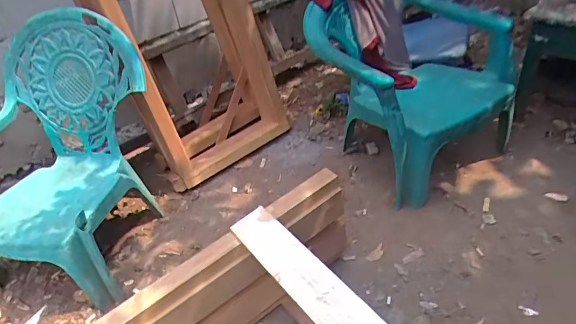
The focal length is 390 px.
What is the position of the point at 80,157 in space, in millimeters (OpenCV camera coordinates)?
(-645, -13, 1177)

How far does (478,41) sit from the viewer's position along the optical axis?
152.3 centimetres

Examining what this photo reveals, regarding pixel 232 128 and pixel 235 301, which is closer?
pixel 235 301

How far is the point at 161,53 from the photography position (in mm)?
1477

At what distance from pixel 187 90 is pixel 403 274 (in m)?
1.22

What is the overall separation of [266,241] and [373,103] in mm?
615

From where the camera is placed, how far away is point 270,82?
1419 millimetres

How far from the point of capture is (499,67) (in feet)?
3.80

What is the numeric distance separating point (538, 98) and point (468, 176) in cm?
44.8

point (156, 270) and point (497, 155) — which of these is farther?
point (497, 155)

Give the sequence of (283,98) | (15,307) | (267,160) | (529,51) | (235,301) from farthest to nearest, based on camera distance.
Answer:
(283,98), (267,160), (529,51), (15,307), (235,301)

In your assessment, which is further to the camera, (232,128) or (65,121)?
(232,128)

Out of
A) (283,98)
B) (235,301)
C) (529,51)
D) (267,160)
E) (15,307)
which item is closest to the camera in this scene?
(235,301)

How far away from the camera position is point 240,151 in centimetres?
144.2

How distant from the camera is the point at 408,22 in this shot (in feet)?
4.93

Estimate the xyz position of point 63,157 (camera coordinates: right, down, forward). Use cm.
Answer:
(-70.5, -1.3, 118.3)

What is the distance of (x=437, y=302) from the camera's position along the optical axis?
3.228 feet

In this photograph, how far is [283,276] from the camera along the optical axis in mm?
739

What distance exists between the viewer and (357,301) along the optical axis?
70.4 cm

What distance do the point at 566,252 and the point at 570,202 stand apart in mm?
183

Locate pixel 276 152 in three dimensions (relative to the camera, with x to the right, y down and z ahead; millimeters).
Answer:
(-44, -38, 1468)

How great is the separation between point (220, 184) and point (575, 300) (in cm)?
99.2

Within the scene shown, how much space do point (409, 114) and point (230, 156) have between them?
638mm
